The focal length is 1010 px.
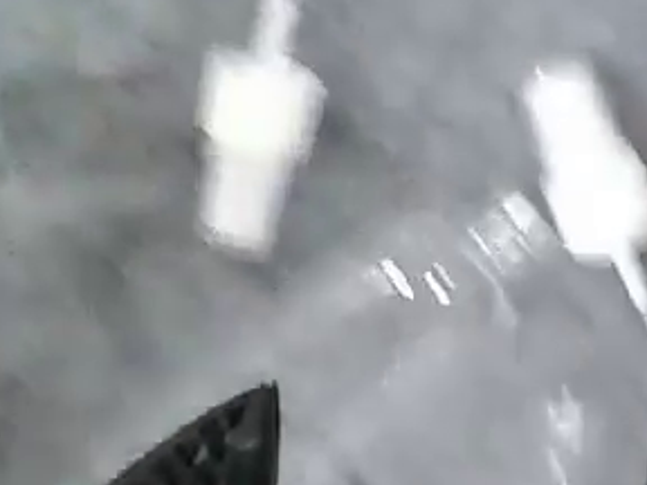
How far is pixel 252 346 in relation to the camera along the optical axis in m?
0.245

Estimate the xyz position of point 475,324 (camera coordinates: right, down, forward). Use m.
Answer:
(0.036, 0.020, 0.240)

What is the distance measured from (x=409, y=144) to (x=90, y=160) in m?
0.074

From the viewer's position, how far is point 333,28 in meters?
0.231

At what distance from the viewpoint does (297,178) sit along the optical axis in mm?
237

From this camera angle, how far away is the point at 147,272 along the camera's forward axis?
0.800ft

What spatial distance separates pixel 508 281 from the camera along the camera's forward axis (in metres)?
0.237

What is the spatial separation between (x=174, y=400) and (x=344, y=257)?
0.055 m

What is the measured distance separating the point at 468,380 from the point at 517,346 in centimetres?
1.5

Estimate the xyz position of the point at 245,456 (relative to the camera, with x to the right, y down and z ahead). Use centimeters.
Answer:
(-0.9, 2.5, 11.7)

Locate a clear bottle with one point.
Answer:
[436,342]

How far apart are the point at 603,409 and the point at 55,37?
15.5cm

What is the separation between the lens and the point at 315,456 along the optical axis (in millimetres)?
249

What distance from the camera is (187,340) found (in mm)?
246

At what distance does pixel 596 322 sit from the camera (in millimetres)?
238
